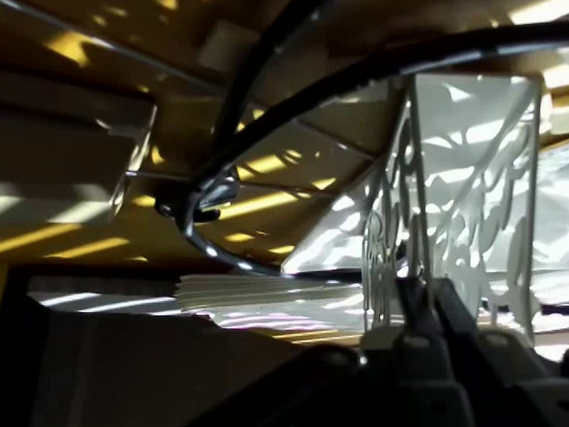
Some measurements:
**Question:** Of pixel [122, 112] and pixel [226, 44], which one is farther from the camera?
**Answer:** Pixel [122, 112]

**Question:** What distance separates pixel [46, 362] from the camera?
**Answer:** 105.3 centimeters

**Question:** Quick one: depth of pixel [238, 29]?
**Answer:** 18.0 centimeters

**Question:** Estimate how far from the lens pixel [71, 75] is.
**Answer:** 21.0 centimeters

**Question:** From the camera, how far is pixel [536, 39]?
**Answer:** 15.7 centimeters

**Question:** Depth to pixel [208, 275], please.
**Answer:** 38.0 centimeters

